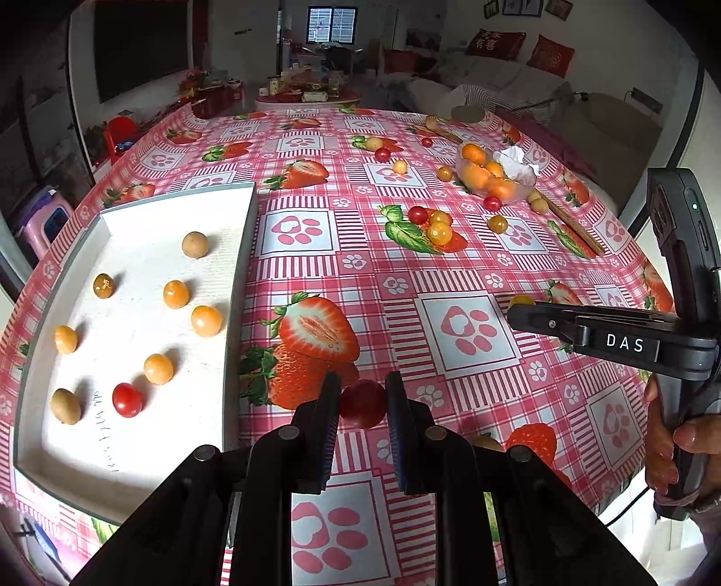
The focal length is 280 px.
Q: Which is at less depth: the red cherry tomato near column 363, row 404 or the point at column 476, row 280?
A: red cherry tomato near column 363, row 404
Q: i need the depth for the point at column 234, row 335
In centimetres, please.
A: 16
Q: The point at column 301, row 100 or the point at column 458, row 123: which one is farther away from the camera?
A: point at column 301, row 100
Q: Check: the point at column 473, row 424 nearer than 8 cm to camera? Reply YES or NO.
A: NO
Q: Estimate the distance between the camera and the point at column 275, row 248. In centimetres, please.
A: 23
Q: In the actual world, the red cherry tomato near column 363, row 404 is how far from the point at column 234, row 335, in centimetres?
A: 10
